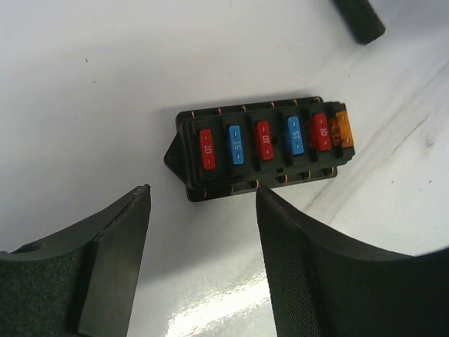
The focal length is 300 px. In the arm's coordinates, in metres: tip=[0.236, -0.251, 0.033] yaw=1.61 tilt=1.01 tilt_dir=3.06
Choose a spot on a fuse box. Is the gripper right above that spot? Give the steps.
Fuse box: at (230, 149)
Spot straight below the gripper: (185, 189)
Offset right in the image ~ 0.022 m
Offset up in the image ~ 0.020 m
Image right, in the arm's axes = (cos(yaw), sin(yaw)) = (cos(1.61), sin(1.61)) = (-0.039, 0.999)
Image up, in the arm's axes = (-sin(yaw), cos(yaw)) = (-0.999, -0.039)
Move = offset right * image right + offset up * image up = 0.022 * (-0.039, 0.999) + 0.020 * (-0.999, -0.039) = (-0.021, 0.021) m
New position = tip + move = (0.236, -0.251) + (-0.021, 0.021) = (0.215, -0.230) m
Length of the move = sqrt((-0.021)**2 + 0.021**2) = 0.030 m
Lined up (within 0.02 m)? 0.030 >= 0.02, so no
